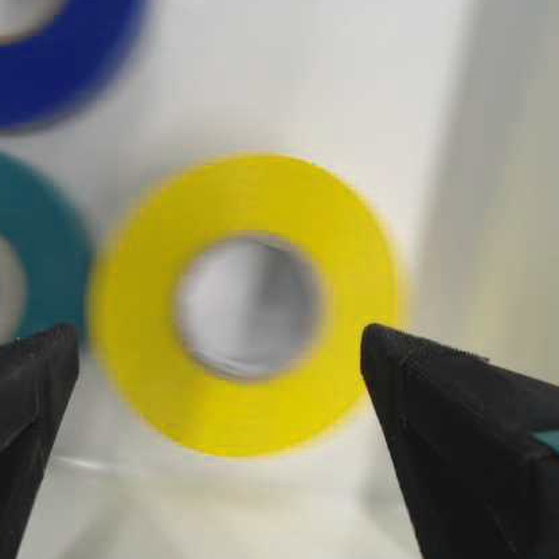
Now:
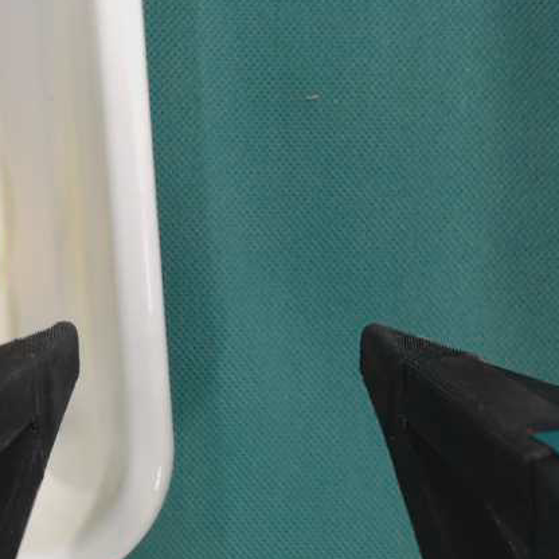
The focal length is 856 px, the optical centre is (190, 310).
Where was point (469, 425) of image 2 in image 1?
on the gripper
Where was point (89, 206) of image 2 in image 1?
[500, 304]
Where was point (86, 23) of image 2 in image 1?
out of view
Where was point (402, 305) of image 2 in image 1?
out of view
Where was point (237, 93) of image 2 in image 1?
out of view
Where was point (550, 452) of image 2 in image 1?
on the gripper
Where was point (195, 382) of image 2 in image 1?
hidden
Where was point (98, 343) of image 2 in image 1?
hidden
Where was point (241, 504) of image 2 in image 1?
out of view
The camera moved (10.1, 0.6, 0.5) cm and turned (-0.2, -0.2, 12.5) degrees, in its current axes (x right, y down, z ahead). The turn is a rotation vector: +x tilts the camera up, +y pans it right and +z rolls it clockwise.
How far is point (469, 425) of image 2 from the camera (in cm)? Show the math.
Same point in image 1: it moves with the camera, so can't triangulate
Depth ≈ 10.7 cm
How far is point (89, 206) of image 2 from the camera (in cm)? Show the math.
Same point in image 1: (500, 304)
Lens distortion: small
Without the rotation = (500, 304) rotated by (0.2, 0.2, -12.5) degrees = (494, 234)
Parallax in x = 494 - 89 = 405 px
Pixels from centre = 494 - 190 = 304 px
Depth = (focal length × move right - pixels from centre × move ahead) / parallax = (856 × 10.1 - 304 × 0.5) / 405 = (8645.6 - 152) / 405 = 8493.6 / 405 = 21.0 cm
